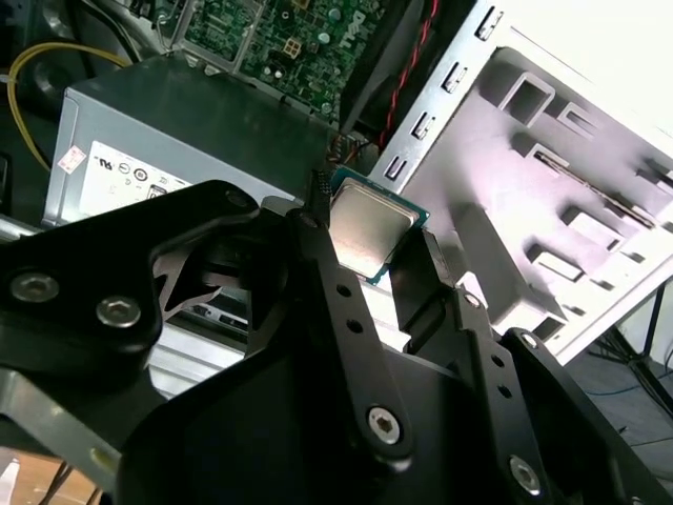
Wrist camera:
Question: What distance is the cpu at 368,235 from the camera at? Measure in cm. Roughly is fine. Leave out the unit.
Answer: 15

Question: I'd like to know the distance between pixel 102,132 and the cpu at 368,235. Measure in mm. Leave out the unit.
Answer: 140

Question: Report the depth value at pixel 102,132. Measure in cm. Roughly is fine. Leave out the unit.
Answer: 20

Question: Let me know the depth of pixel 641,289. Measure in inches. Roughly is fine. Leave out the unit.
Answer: 17

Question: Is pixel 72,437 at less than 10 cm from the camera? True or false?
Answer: True.

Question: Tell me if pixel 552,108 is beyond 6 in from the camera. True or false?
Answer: True.

